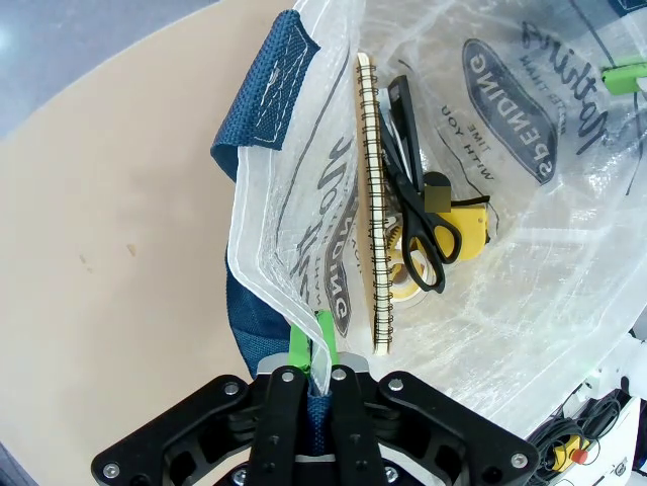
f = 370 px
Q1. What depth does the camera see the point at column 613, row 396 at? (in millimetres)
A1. 696 mm

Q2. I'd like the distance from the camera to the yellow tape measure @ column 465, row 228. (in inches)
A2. 13.5 in

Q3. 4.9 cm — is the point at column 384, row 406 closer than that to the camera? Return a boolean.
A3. false

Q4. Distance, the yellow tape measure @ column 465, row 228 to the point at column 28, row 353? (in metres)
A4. 0.511 m

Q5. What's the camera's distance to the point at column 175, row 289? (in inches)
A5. 13.7 in

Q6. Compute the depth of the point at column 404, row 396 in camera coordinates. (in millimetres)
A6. 103 mm

